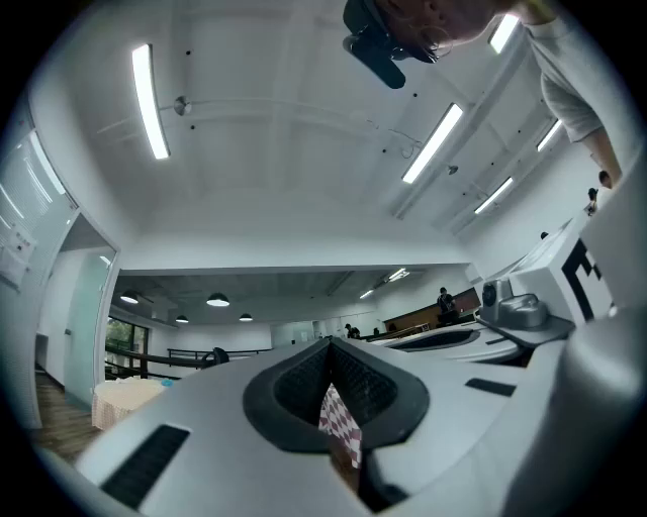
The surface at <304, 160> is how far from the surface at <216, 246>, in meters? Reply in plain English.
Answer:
Roughly 2.0 m.
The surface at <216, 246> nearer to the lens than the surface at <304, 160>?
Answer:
Yes
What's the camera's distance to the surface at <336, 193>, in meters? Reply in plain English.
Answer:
It's roughly 3.0 m from the lens.
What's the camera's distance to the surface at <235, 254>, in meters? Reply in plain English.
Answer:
Estimated at 2.0 m.
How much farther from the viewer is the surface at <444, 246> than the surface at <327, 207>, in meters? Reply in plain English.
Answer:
My estimate is 0.6 m.
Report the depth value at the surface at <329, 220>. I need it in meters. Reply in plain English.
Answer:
Roughly 2.8 m from the viewpoint.
